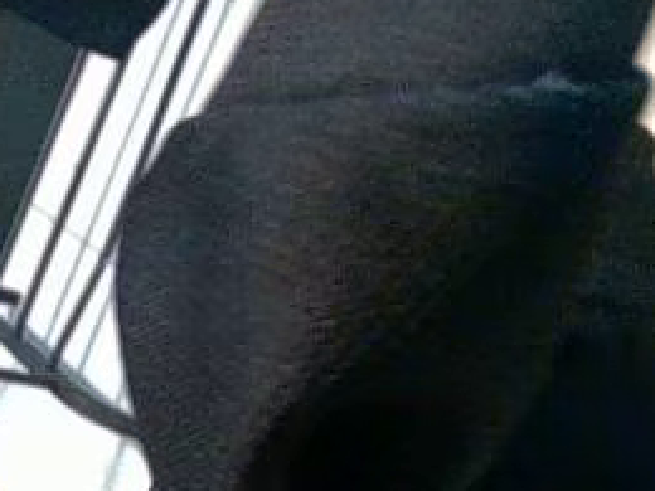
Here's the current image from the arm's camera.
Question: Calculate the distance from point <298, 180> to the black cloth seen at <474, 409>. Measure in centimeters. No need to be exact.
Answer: It's about 2 centimeters.

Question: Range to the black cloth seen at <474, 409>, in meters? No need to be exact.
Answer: Somewhere near 0.07 meters.

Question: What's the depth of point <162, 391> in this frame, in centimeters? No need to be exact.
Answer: I'd estimate 7 centimeters.

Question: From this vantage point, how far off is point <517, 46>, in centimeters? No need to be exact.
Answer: Close to 6 centimeters.

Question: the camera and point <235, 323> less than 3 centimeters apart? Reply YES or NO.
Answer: NO.

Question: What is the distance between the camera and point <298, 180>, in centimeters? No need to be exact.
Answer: I'd estimate 6 centimeters.

